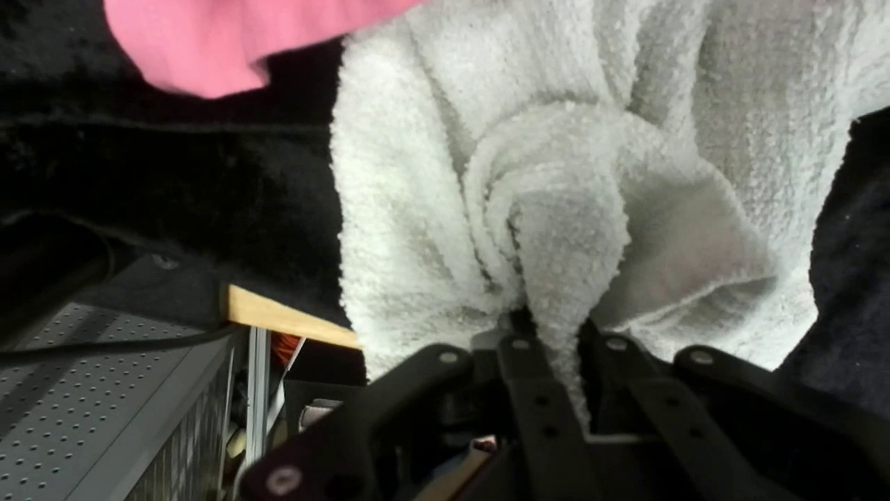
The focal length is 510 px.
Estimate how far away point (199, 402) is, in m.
0.942
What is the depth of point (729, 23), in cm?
12.9
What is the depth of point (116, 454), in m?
0.770
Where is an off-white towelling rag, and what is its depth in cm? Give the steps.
Position in the image: (541, 175)
Edge pixels: (343, 216), (817, 216)
Apparent span = 817 - 343 = 474 px
Physical span ≈ 12.7 cm
Distance = focal length × physical span / apparent span = 510 × 12.7 / 474 = 13.7 cm
